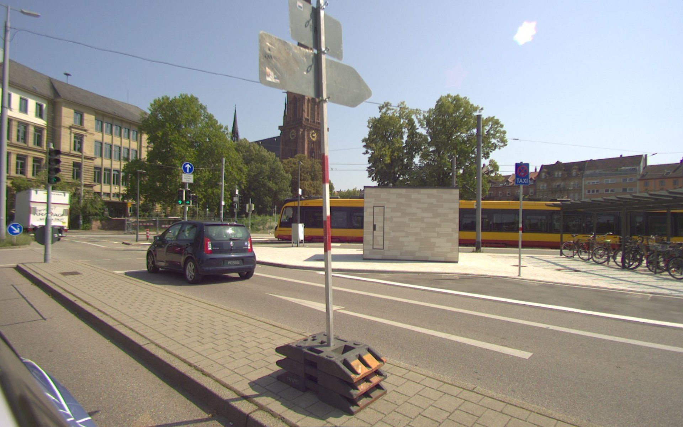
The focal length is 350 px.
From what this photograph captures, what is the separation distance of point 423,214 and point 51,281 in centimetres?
1150

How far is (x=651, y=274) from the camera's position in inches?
461

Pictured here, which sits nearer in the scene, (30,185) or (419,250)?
(419,250)

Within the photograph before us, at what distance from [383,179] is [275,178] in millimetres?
21542

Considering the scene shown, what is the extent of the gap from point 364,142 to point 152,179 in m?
34.7

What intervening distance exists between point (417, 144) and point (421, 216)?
154ft

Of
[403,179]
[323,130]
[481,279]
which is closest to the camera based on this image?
[323,130]

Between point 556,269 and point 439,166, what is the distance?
123ft

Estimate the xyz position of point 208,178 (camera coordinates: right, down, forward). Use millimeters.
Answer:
(-19429, -4995, 54064)

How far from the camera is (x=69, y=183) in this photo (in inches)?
2214

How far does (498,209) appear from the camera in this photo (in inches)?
964

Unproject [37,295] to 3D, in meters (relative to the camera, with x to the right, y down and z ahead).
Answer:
(-6.02, 1.62, 7.15)

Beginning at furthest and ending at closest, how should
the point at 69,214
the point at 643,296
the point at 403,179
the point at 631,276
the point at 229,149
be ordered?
the point at 229,149
the point at 403,179
the point at 69,214
the point at 631,276
the point at 643,296

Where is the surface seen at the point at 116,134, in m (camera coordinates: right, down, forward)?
(-40.05, -13.78, 64.73)

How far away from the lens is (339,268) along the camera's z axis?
11.6 meters

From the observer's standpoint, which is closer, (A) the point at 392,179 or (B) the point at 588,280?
(B) the point at 588,280

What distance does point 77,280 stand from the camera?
8.04 metres

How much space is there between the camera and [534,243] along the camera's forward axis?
24.0 meters

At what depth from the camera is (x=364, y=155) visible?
58.8 metres

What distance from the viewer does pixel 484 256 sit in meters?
17.2

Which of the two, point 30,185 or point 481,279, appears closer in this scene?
point 481,279

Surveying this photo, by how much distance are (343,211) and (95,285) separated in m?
19.3

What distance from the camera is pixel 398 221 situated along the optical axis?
13.9 meters
